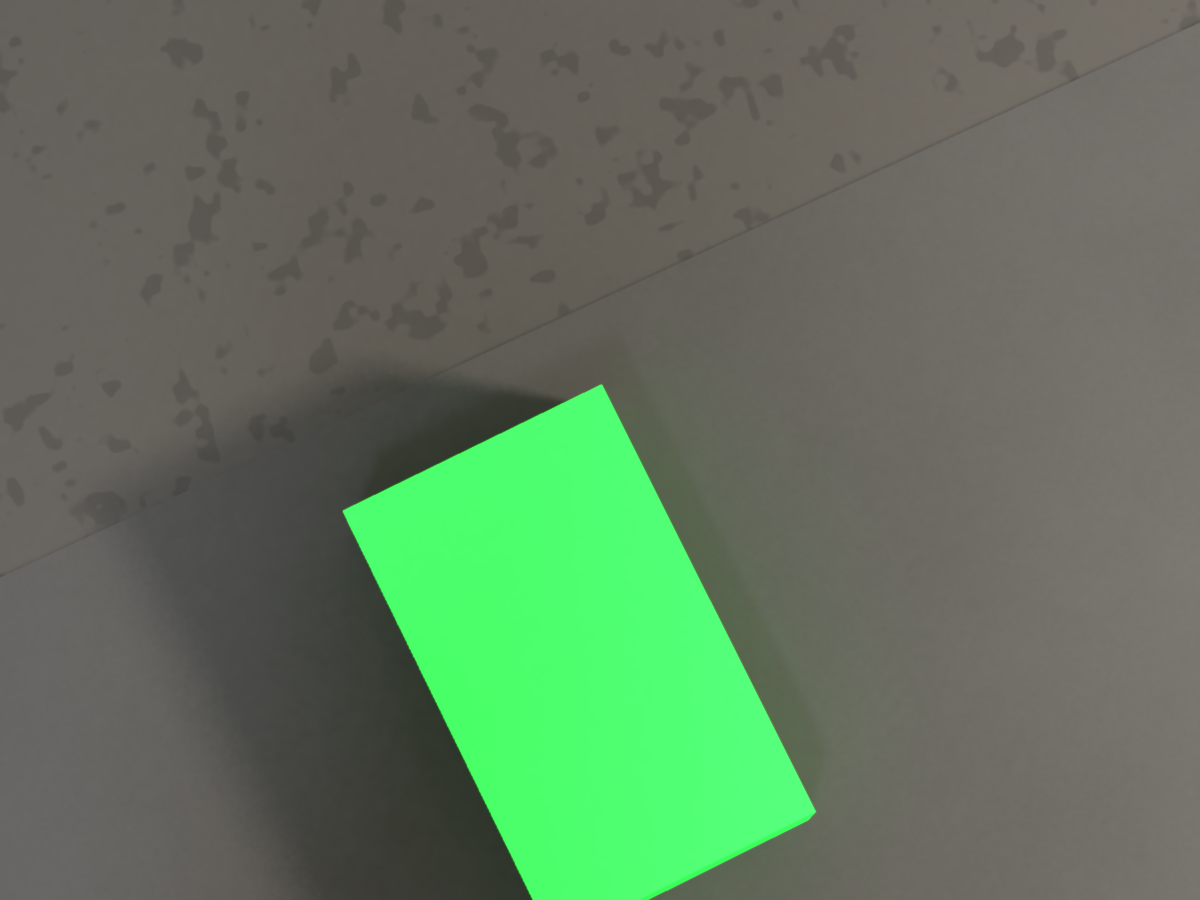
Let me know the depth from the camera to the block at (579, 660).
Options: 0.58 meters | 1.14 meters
0.58 meters

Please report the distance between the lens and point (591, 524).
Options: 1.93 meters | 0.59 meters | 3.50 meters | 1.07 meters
0.59 meters

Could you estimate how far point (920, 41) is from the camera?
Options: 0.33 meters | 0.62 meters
0.62 meters

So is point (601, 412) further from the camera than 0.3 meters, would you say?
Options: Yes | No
Yes

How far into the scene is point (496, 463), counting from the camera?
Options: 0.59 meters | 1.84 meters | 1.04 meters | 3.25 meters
0.59 meters

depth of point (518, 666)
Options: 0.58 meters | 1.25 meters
0.58 meters

